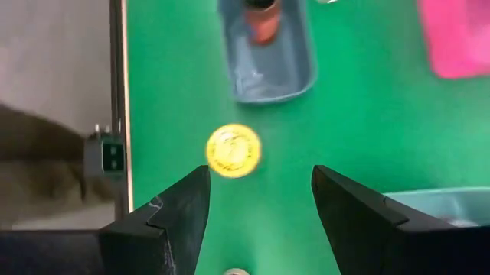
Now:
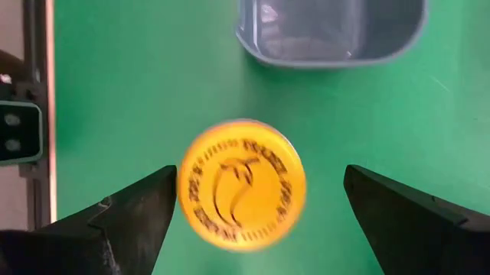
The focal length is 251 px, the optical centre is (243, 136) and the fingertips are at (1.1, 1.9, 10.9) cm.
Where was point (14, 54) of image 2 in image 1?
[108, 116]
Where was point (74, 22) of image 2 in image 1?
[140, 92]
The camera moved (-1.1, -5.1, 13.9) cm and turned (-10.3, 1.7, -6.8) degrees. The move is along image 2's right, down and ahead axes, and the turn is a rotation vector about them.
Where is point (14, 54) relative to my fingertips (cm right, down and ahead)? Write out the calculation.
Same point in image 1: (108, 116)
Lens distortion: small
With the camera's turn undone = (108, 116) rotated by (10.3, -1.7, 6.8) degrees = (99, 51)
Disparity in x = 99 - 14 = 85 px
Pixels from centre = 99 - 243 = -144 px
Depth = (focal length * move right - pixels from centre * move ahead) / disparity = (251 * (-1.1) - (-144) * 13.9) / 85 = (-276.1 - (-2001.6)) / 85 = 1725.5 / 85 = 20.3 cm
Right of the camera ~ -18.7 cm
Down from the camera ~ -6.7 cm
Offset = (right, down, depth) - fingertips = (-18.7, -6.7, 20.3) - (1.1, 1.9, 10.9) = (-19.8, -8.6, 9.4) cm
If I closed now, would that point be between the fingertips? no
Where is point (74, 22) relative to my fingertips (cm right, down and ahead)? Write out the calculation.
Same point in image 1: (140, 92)
Lens distortion: small
With the camera's turn undone = (140, 92) rotated by (10.3, -1.7, 6.8) degrees = (134, 29)
Disparity in x = 134 - 74 = 60 px
Pixels from centre = 134 - 243 = -109 px
Depth = (focal length * move right - pixels from centre * move ahead) / disparity = (251 * (-1.1) - (-109) * 13.9) / 60 = (-276.1 - (-1515.1)) / 60 = 1239 / 60 = 20.6 cm
Right of the camera ~ -14.0 cm
Down from the camera ~ -9.6 cm
Offset = (right, down, depth) - fingertips = (-14.0, -9.6, 20.6) - (1.1, 1.9, 10.9) = (-15.1, -11.5, 9.7) cm
If I closed now, would that point be between the fingertips? no
